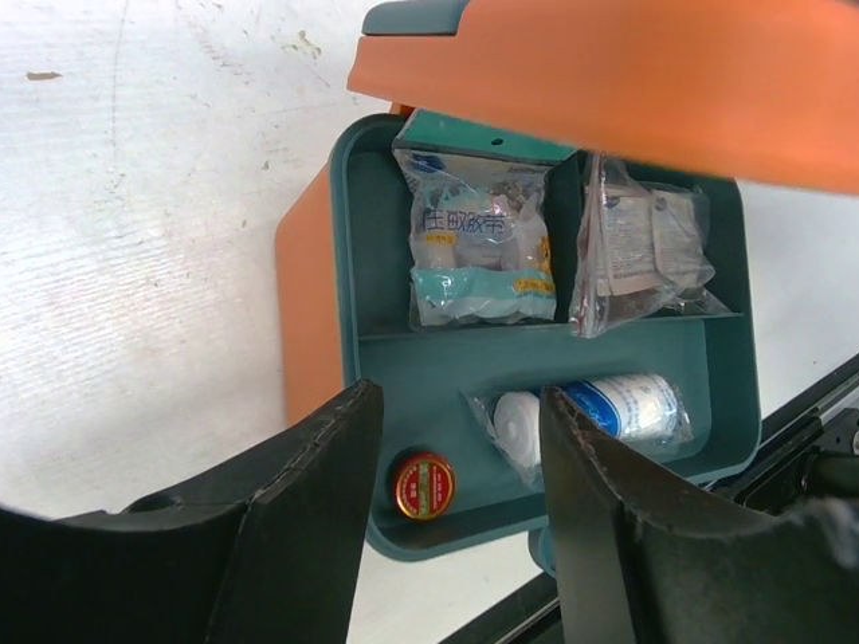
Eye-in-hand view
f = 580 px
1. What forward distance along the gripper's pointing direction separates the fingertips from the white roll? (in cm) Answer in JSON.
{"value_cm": 4.7}
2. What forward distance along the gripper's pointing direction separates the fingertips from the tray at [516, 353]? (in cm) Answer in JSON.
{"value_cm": 6.8}
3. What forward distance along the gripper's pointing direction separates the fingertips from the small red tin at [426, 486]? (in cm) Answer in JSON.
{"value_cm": 1.2}
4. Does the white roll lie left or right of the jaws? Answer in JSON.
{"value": "right"}
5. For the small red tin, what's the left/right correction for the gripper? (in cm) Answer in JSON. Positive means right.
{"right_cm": -1.4}
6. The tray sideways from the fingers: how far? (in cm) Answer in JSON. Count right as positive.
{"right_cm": 2.1}
